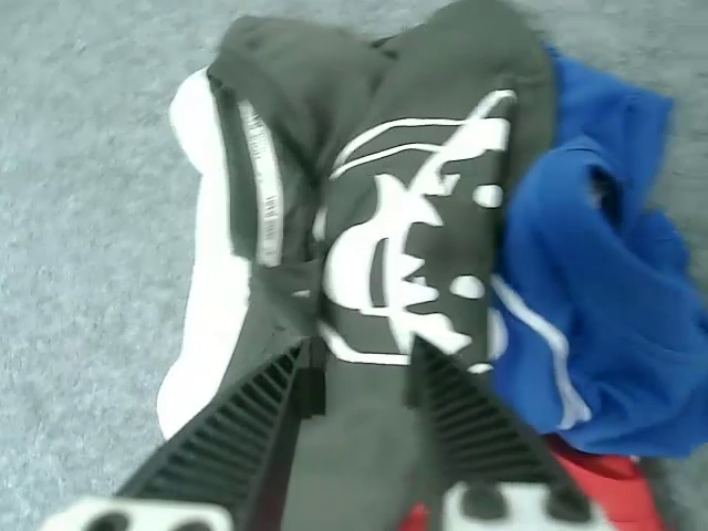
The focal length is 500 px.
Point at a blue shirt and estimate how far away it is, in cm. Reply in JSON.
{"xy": [599, 299], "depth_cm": 17.9}
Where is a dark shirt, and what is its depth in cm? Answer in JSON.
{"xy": [443, 198], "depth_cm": 20.9}
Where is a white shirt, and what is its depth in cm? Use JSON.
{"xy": [210, 299], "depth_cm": 24.5}
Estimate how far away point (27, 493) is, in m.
0.30
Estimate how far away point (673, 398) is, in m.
0.17
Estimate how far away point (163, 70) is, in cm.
31.6
